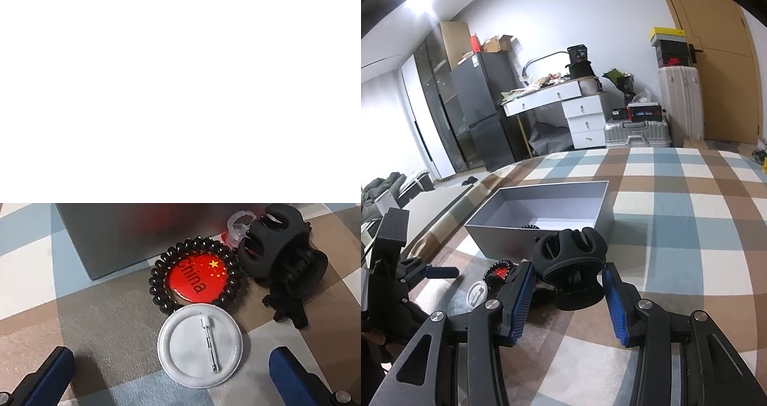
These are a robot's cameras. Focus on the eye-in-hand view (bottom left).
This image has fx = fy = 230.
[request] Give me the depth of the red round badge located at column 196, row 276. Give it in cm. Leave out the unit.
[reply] 13.2
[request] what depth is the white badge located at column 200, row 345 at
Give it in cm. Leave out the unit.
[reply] 10.9
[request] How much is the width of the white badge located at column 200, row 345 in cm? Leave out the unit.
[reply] 4.3
